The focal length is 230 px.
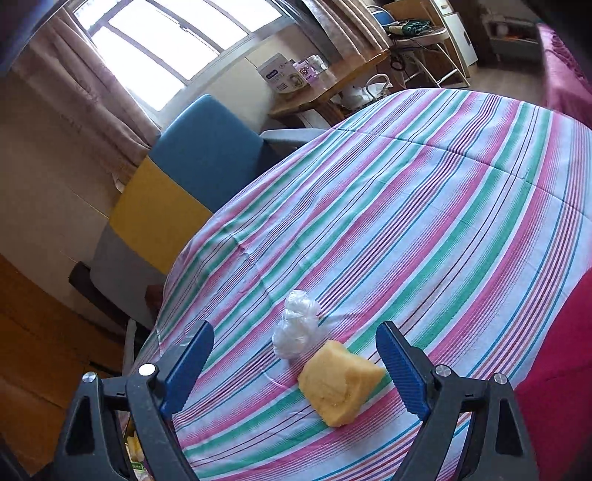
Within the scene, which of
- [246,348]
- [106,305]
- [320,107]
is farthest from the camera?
[106,305]

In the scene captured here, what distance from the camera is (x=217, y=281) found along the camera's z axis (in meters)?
0.435

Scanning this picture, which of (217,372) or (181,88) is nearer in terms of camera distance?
(217,372)

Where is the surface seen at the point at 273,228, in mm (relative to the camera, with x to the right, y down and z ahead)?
(-38, -53, 405)

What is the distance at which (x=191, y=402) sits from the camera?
30.5 cm

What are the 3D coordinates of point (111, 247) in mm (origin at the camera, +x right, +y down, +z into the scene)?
(-886, -52, 842)

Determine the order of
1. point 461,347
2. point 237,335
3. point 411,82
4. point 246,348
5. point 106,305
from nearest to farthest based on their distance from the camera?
1. point 461,347
2. point 246,348
3. point 237,335
4. point 106,305
5. point 411,82

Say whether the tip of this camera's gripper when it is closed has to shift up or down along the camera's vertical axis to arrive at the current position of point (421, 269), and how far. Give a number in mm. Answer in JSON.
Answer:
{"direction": "up", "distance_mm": 26}

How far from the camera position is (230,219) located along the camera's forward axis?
0.470 metres

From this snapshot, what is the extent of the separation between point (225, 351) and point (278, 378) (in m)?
0.121

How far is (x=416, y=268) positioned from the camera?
0.202 meters

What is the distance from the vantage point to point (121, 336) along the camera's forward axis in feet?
4.193

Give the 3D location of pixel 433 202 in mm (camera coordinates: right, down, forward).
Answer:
(160, -65, 223)

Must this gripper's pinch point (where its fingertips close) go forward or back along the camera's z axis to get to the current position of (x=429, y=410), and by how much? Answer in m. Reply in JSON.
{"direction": "back", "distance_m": 0.077}

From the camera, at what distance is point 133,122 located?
0.709 metres

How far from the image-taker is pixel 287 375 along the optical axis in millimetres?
234

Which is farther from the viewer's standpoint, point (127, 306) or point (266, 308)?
point (127, 306)

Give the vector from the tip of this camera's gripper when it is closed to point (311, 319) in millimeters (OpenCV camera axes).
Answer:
(16, 26, 95)

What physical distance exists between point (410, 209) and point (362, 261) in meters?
0.086

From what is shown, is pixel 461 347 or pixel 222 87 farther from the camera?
pixel 222 87

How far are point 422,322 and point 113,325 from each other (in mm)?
1836

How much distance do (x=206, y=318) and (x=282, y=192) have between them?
293 mm

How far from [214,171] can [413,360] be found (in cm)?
95.2

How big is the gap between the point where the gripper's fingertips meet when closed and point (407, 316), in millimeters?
115

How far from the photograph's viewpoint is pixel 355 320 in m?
0.219

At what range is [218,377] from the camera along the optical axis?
11.85 inches

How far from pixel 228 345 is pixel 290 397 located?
150 mm
